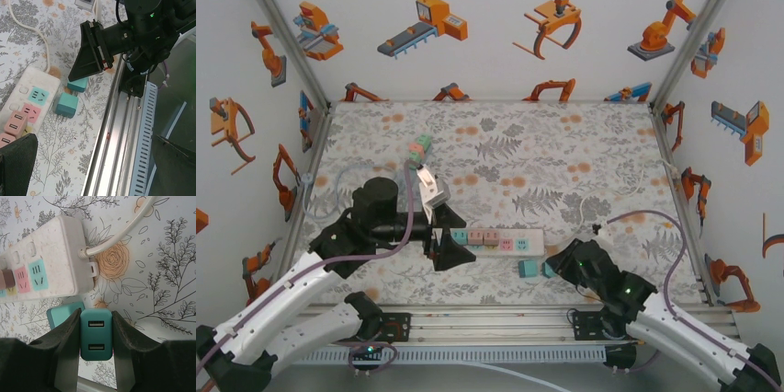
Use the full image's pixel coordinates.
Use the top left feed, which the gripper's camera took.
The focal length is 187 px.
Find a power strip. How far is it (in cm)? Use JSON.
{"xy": [27, 104], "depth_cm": 36.7}
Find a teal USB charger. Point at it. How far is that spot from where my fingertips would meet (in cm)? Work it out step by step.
Where the fingertips would meet: pixel (93, 137), depth ≈ 14.9 cm
Teal USB charger: pixel (79, 84), depth ≈ 42.2 cm
Forward = object depth - fingertip depth = 42.2 - 14.9 = 27.3 cm
Right of the fingertips ≈ -3.1 cm
Down from the fingertips ≈ -8.6 cm
Total distance = √(forward² + right² + down²) = √(27.3² + (-3.1)² + (-8.6)²) = 28.8 cm
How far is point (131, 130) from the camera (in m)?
0.461
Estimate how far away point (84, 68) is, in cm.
39.1
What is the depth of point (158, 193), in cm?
42.2
